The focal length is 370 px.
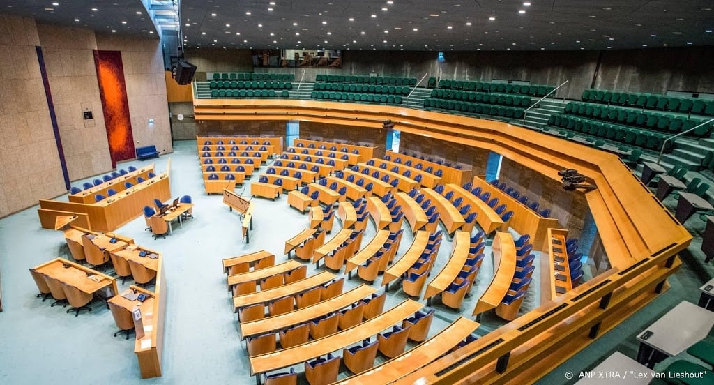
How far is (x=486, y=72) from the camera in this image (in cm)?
1797

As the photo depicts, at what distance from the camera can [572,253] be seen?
715 cm

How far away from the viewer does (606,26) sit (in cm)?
803

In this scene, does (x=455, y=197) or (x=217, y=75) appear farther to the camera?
(x=217, y=75)

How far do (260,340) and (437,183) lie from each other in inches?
357

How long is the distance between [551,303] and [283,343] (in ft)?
12.4

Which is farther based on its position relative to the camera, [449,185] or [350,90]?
[350,90]

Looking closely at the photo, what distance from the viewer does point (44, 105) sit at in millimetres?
11164

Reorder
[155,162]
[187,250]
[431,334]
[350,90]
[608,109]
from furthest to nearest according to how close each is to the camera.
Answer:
1. [350,90]
2. [155,162]
3. [608,109]
4. [187,250]
5. [431,334]

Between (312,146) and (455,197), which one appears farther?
(312,146)

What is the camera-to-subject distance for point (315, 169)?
1448cm

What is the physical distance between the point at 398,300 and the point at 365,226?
2825 millimetres

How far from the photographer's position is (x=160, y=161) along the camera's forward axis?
643 inches

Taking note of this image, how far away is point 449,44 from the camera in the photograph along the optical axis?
14.5 meters

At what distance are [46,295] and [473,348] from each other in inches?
315

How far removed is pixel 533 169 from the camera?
9852 mm

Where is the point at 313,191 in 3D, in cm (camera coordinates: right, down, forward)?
(-144, -3, 1206)

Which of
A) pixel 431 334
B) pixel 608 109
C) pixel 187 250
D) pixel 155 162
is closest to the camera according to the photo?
pixel 431 334

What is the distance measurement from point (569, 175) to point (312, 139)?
12.5 meters

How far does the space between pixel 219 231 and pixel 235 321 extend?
13.5ft

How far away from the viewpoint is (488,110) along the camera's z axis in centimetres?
1459

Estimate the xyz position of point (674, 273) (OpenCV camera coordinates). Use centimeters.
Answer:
(397, 101, 456)

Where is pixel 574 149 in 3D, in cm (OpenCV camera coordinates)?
(542, -107, 909)
